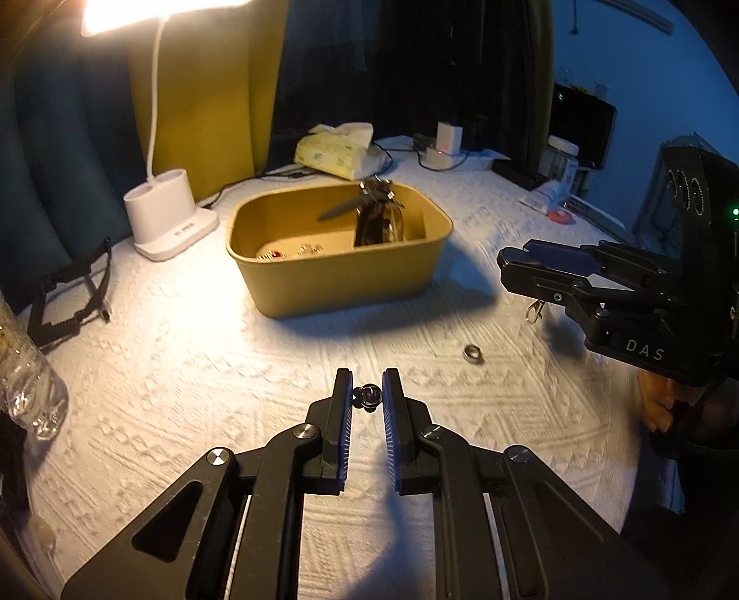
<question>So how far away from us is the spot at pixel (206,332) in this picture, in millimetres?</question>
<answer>Somewhere near 187mm.</answer>
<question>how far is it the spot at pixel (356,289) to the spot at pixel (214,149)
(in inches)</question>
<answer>approx 13.1in</answer>
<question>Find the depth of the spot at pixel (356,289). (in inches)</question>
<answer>The camera is 7.7in from the spot at pixel (356,289).</answer>
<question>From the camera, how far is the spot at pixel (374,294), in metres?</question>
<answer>That's 0.205m.</answer>
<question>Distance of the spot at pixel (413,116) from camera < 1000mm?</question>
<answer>Yes</answer>
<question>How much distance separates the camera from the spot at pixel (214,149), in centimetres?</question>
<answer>I'd estimate 33.0cm.</answer>
